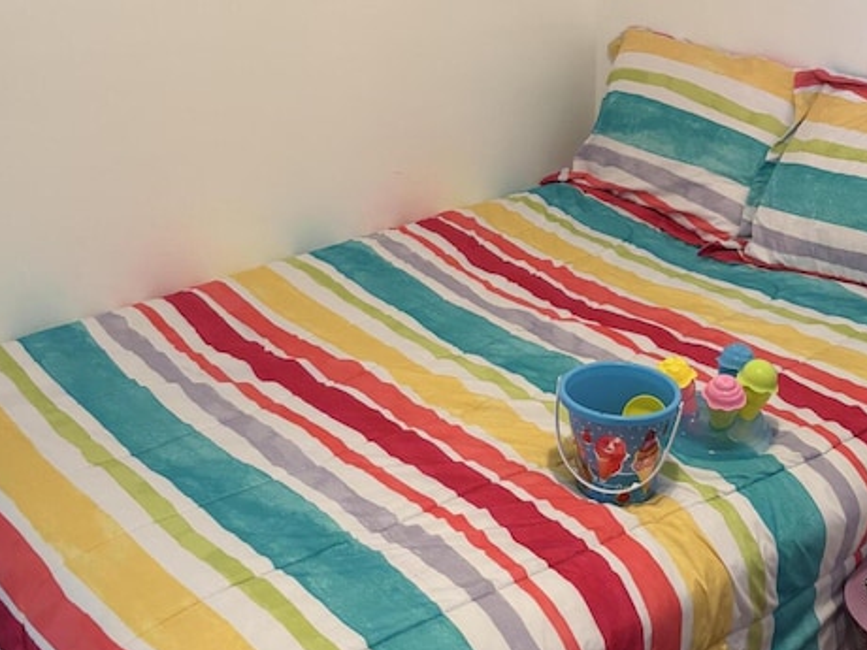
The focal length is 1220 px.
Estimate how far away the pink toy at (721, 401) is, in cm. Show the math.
Edge pixels: (723, 373), (723, 430)
Physical span ≈ 8.5 cm
Apparent span = 430 - 373 = 57 px
Depth = focal length × physical span / apparent span = 1220 × 8.5 / 57 = 181.9 cm
